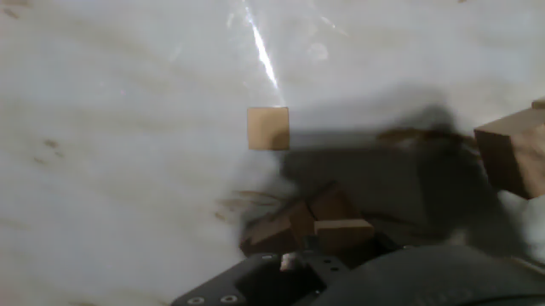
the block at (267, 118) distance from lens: 27.6 cm
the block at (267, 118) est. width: 2.9 cm
